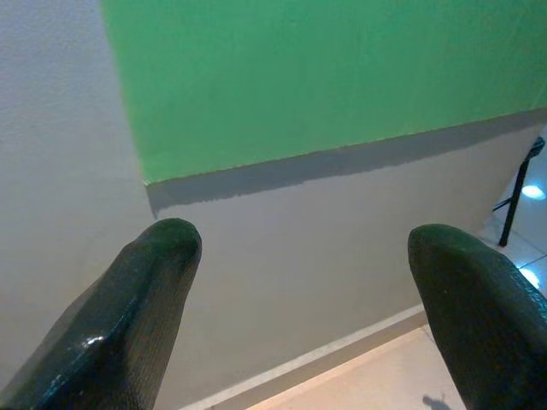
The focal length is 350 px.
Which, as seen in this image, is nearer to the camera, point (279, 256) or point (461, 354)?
point (461, 354)

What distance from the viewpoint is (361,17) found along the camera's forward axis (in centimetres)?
32.2

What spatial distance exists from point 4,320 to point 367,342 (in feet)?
2.484

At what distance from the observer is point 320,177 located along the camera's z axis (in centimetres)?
45.3

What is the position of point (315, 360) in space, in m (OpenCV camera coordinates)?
(0.095, 0.377, 0.842)

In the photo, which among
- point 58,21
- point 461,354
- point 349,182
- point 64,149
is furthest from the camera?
point 349,182

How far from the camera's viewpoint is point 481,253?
0.252 feet

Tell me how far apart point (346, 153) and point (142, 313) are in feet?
1.334

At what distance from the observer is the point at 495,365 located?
0.065 m

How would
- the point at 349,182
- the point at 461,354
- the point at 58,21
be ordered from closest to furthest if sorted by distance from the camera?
the point at 461,354 → the point at 58,21 → the point at 349,182

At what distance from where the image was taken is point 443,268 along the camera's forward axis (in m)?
0.084

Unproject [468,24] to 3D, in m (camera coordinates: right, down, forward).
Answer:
(0.207, -0.195, 0.374)

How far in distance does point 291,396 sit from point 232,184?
61.1cm

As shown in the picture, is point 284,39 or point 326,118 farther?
point 326,118

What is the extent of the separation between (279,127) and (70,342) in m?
0.328

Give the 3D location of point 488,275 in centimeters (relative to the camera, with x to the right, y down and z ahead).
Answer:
(4.3, 1.4, 7.0)

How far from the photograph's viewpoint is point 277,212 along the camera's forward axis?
1.523 feet

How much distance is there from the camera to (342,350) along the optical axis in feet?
2.818

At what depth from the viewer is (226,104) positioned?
328 millimetres

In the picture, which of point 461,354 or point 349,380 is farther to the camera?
point 349,380

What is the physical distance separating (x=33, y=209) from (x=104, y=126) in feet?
0.370

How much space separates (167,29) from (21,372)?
0.275 m

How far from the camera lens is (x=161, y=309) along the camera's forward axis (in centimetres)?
7.2
